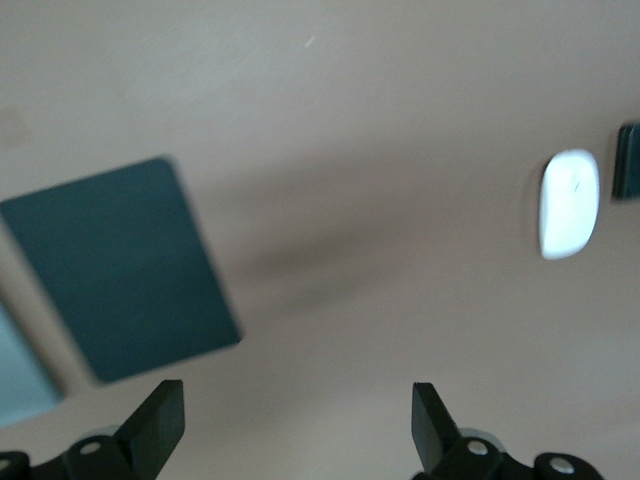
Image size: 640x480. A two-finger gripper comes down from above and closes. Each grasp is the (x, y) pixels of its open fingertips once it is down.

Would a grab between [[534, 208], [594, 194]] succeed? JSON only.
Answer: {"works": true}

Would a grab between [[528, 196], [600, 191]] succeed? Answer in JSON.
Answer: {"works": true}

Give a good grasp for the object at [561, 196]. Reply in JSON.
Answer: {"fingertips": [[527, 209], [601, 199]]}

